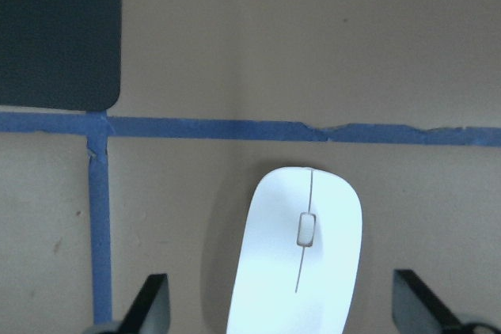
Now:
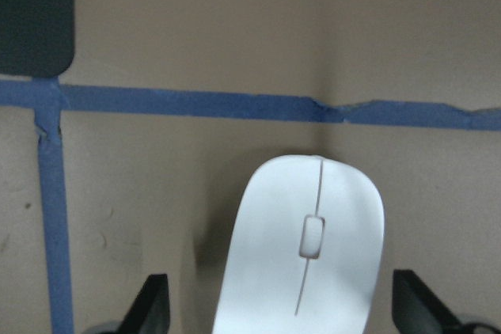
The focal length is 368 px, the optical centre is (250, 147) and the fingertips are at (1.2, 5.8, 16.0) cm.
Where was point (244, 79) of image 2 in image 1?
[251, 109]
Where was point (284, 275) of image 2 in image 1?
[285, 262]
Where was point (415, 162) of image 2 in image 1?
[385, 171]
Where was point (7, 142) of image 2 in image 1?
[65, 162]
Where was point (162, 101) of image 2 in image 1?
[187, 128]
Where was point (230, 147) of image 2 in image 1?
[240, 162]
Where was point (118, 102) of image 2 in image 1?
[153, 129]
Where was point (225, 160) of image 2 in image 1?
[236, 172]
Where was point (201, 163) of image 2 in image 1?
[217, 175]
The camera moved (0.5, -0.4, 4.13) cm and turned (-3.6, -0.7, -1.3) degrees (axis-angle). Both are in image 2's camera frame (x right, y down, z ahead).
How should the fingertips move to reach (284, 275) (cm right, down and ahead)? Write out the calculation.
Same point in image 1: (285, 262)
Lens distortion: small
With the camera's turn undone = (285, 262) rotated by (3.6, 0.7, 1.3) degrees = (287, 238)
Shift in y = 238 - 275 = -37 px
Pixels from centre = 238 - 147 = 91 px
Depth = (focal length * move down - pixels from centre * move ahead) / shift = (368 * (-0.4) - 91 * 4.13) / (-37) = (-147.2 - 375.83) / (-37) = -523.03 / (-37) = 14.1 cm
Right of the camera = (x - centre x) * depth / focal length = (284 - 250) * 14.1 / 368 = 1.3 cm
Down from the camera = (y - centre y) * depth / focal length = (275 - 147) * 14.1 / 368 = 4.9 cm
Offset = (right, down, depth) - fingertips = (1.3, 4.9, 14.1) - (1.2, 5.8, 16.0) = (0.1, -0.9, -1.9) cm
If I closed now, would that point be between the fingertips? maybe
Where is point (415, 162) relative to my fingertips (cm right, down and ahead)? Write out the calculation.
Same point in image 1: (385, 171)
Lens distortion: small
With the camera's turn undone = (385, 171) rotated by (3.6, 0.7, 1.3) degrees = (389, 151)
Shift in x = 389 - 415 = -26 px
Pixels from centre = 389 - 250 = 139 px
Depth = (focal length * move right - pixels from centre * move ahead) / shift = (368 * 0.5 - 139 * 4.13) / (-26) = (184 - 574.07) / (-26) = -390.07 / (-26) = 15.0 cm
Right of the camera = (x - centre x) * depth / focal length = (415 - 250) * 15.0 / 368 = 6.7 cm
Down from the camera = (y - centre y) * depth / focal length = (162 - 147) * 15.0 / 368 = 0.6 cm
Offset = (right, down, depth) - fingertips = (6.7, 0.6, 15.0) - (1.2, 5.8, 16.0) = (5.5, -5.2, -1.0) cm
If I closed now, would that point be between the fingertips? no
